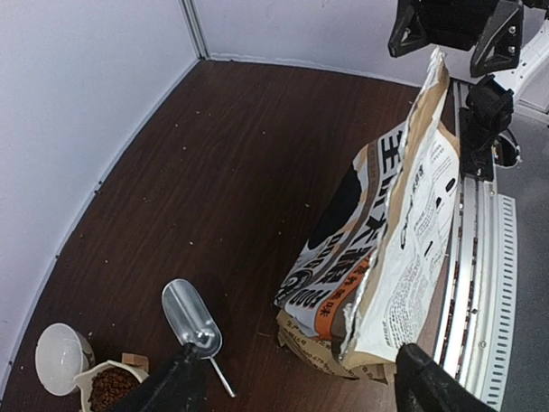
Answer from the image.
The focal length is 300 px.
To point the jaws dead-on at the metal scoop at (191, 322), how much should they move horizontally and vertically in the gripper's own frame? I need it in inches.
Left: 5.8 inches and down: 8.5 inches.
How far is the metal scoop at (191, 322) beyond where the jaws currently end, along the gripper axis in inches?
About 8.5 inches.
